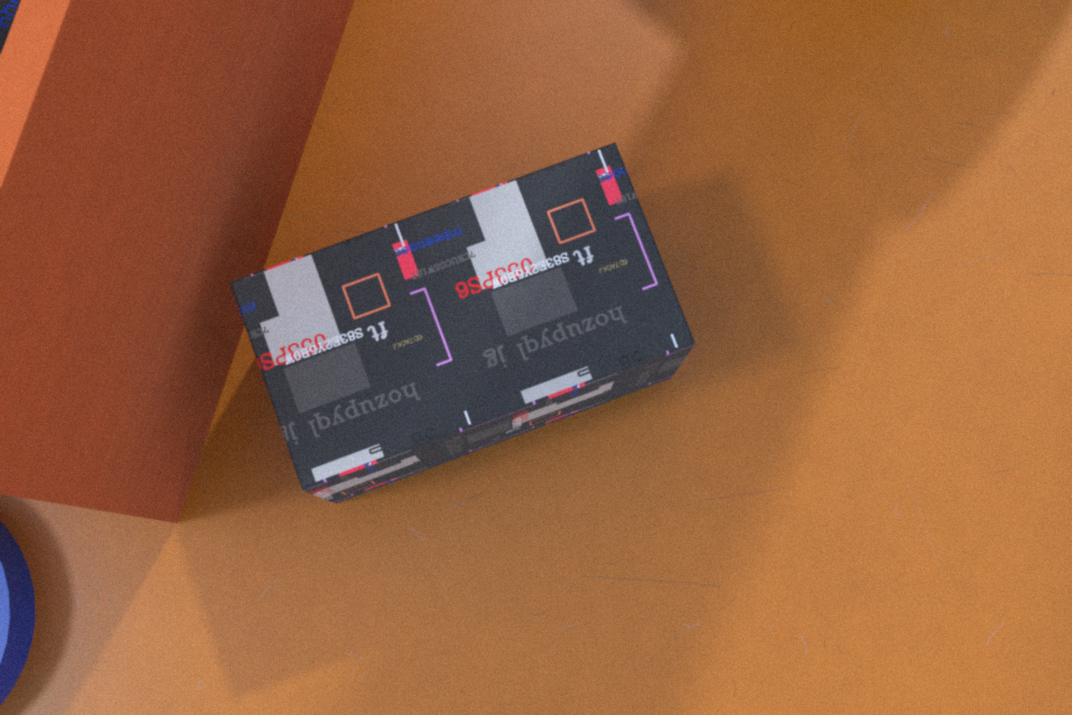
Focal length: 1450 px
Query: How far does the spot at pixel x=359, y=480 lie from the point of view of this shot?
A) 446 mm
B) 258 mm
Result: A
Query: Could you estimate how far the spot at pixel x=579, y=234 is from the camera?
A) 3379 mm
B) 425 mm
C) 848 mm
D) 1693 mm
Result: B
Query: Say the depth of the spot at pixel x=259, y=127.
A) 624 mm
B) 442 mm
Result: B
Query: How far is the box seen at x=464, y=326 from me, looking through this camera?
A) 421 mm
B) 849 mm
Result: A
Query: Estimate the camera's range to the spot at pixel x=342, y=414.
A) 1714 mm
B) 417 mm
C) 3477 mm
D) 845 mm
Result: B
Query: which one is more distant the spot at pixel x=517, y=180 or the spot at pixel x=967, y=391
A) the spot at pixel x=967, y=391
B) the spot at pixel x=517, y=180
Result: A
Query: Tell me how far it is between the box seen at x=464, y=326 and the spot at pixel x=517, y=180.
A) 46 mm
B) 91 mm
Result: A
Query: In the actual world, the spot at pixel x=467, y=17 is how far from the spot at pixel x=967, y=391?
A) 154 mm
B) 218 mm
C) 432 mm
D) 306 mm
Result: B
